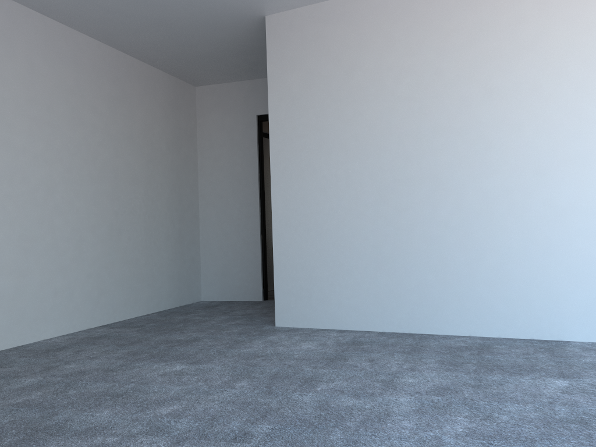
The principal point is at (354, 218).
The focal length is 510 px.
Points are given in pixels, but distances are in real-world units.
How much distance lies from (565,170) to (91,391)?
292 centimetres

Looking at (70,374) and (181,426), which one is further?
(70,374)

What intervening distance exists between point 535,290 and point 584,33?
5.34 ft

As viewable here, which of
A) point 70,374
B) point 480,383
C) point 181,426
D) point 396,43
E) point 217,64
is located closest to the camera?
point 181,426

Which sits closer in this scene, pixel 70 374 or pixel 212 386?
pixel 212 386

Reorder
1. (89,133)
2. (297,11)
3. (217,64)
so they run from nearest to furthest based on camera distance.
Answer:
(297,11)
(89,133)
(217,64)

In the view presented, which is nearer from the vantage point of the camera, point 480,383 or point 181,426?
point 181,426

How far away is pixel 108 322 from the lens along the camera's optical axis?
14.8 feet

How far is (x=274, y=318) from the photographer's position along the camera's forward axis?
14.6ft

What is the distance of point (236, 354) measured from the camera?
315 centimetres

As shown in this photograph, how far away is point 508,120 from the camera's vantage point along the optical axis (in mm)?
3345

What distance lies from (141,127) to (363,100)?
250cm

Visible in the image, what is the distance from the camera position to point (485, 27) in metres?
3.41

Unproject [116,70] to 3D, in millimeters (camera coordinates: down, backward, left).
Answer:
(-1364, -4729, 2199)

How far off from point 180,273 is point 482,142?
3.64 metres

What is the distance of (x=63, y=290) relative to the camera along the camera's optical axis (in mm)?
4050

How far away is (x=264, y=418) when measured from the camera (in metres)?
2.02

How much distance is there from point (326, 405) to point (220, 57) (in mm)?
3939

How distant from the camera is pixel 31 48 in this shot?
3.86m

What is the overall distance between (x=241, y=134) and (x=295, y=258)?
2372mm

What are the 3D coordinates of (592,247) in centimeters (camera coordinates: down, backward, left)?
(18, -313, -146)

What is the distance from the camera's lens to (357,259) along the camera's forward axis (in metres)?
3.78

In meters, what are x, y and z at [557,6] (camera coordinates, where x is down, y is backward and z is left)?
(-1.34, -3.23, -1.28)
